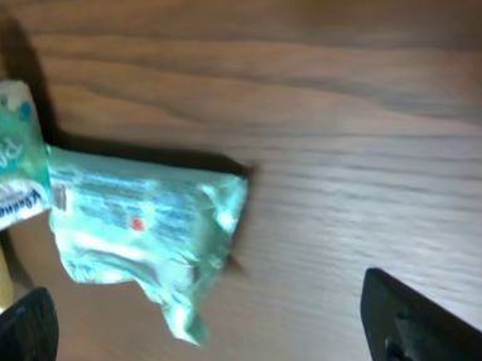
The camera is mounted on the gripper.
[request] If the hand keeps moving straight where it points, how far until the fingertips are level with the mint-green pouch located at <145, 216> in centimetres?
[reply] 7.9 cm
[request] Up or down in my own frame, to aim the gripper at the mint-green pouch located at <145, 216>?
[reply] down
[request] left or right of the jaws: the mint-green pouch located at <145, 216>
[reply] left
